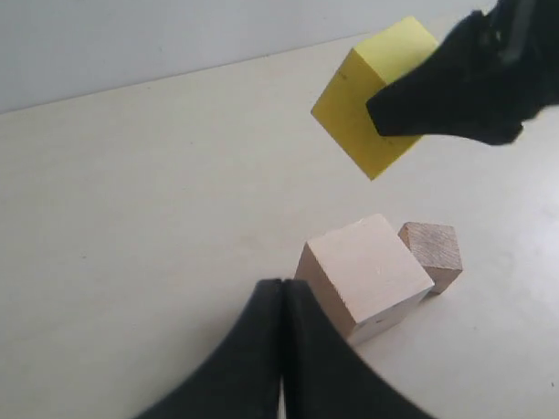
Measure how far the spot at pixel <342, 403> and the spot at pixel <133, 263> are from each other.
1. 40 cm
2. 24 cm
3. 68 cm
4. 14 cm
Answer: 1.
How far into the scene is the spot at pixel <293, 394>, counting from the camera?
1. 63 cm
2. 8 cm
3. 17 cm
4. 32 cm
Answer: 2.
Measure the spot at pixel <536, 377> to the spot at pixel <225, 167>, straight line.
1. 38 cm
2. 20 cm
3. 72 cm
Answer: 1.
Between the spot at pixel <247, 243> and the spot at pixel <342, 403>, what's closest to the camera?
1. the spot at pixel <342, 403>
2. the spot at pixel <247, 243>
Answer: 1.
